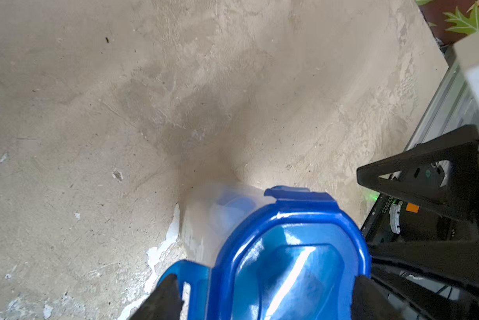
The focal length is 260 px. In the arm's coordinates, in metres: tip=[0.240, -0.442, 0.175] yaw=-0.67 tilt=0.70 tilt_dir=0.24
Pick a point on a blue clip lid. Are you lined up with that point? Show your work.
Blue clip lid: pixel (283, 288)
Going straight down, the gripper lands at: (249, 275)
Offset right in the picture ≈ 0.016 m
Offset up in the picture ≈ -0.009 m
Picture right, in the arm's axes = (cos(yaw), sin(yaw)) = (cos(-0.67), sin(-0.67)) = (0.784, -0.621)
Picture up, in the arm's axes = (-sin(yaw), cos(yaw)) = (0.621, 0.784)
Move = offset right * picture right + offset up * picture up = 0.016 * (0.784, -0.621) + (-0.009) * (0.621, 0.784) = (0.007, -0.017) m
Target = tip + move = (0.240, -0.442) + (0.007, -0.017) = (0.247, -0.459) m
Length of the move = sqrt(0.007^2 + (-0.017)^2) = 0.018 m
Lined up (within 0.02 m)? 0.018 < 0.02, so yes
